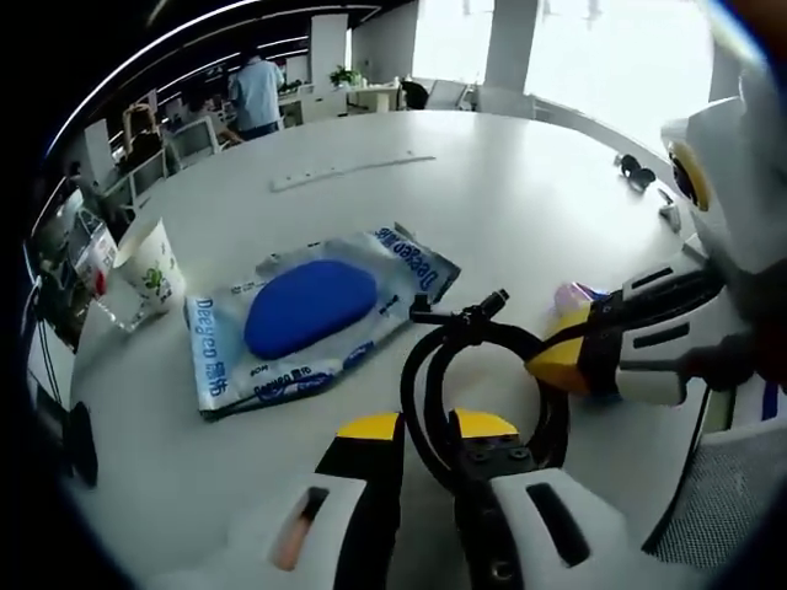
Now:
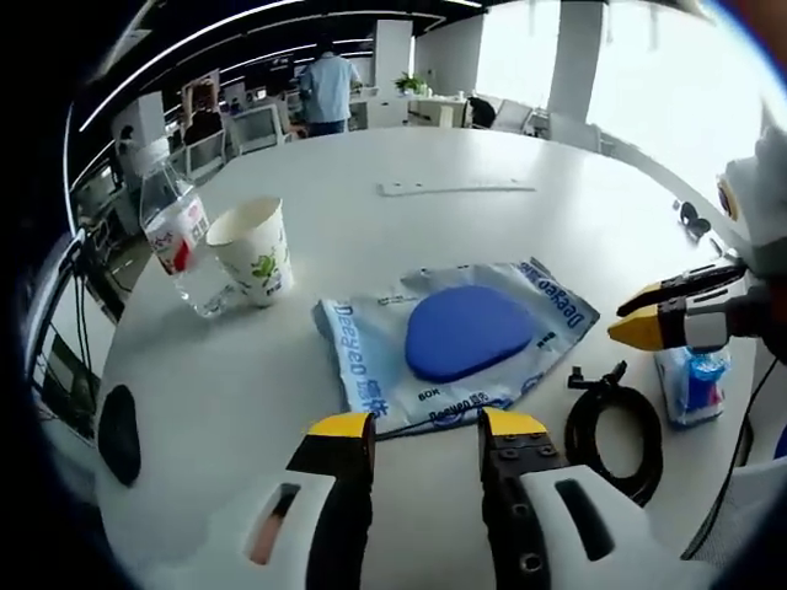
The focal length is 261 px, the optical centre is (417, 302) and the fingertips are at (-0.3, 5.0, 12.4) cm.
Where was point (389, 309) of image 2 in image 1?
[240, 296]
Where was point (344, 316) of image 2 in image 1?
[205, 308]
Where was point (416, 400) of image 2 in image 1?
[248, 376]
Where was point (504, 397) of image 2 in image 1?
[330, 371]
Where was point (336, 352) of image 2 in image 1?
[191, 340]
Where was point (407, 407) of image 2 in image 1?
[240, 383]
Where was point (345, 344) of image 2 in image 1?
[200, 332]
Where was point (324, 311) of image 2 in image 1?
[187, 306]
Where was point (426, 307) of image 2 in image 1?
[269, 290]
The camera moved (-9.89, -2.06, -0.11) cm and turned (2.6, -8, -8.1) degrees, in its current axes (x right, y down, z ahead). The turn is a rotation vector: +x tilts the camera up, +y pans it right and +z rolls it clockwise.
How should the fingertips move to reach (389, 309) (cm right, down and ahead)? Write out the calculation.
In image 1: (240, 296)
Lens distortion: too large to triangulate
Depth: about 20.4 cm
Right of the camera = (x - centre x) * depth / focal length = (389 - 417) * 20.4 / 261 = -2.2 cm
Down from the camera = (y - centre y) * depth / focal length = (309 - 302) * 20.4 / 261 = 0.5 cm
From the fingertips = (right, down, depth) - fingertips = (-2.2, 0.5, 20.4) - (-0.3, 5.0, 12.4) = (-1.9, -4.5, 8.0) cm
Between the fingers? no
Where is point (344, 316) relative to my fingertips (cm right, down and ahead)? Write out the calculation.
In image 1: (205, 308)
Lens distortion: too large to triangulate
Depth: about 18.9 cm
Right of the camera = (x - centre x) * depth / focal length = (344 - 417) * 18.9 / 261 = -5.3 cm
Down from the camera = (y - centre y) * depth / focal length = (316 - 302) * 18.9 / 261 = 1.0 cm
From the fingertips = (right, down, depth) - fingertips = (-5.3, 1.0, 18.9) - (-0.3, 5.0, 12.4) = (-5.0, -4.0, 6.5) cm
Between the fingers? no
